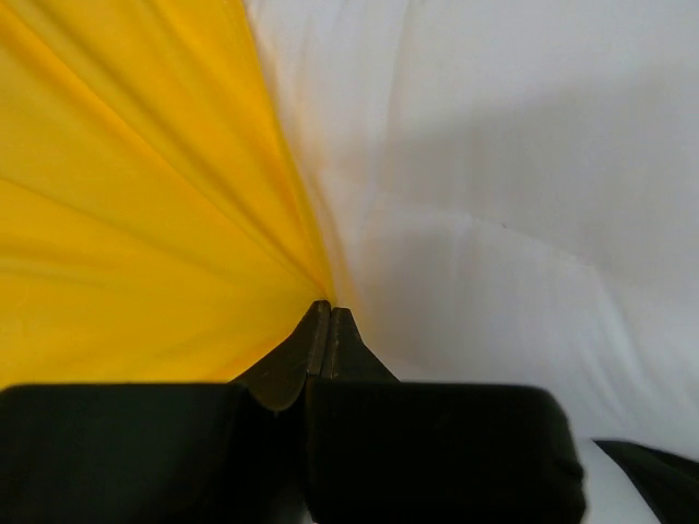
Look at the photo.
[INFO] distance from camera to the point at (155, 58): 21.7 cm
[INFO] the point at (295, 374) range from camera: 8.4 cm
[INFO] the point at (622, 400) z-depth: 16.0 cm
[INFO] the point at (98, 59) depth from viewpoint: 21.7 cm
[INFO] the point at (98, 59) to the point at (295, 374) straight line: 21.8 cm
